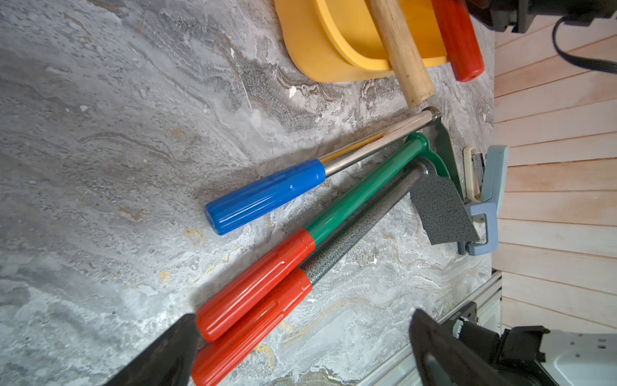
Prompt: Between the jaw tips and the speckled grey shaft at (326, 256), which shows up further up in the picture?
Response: the speckled grey shaft at (326, 256)

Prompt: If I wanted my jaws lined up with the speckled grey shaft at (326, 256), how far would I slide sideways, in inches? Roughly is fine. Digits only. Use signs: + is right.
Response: 1

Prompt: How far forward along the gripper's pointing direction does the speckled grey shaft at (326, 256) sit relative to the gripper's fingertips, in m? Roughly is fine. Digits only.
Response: 0.11

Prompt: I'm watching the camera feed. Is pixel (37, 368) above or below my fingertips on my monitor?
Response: below

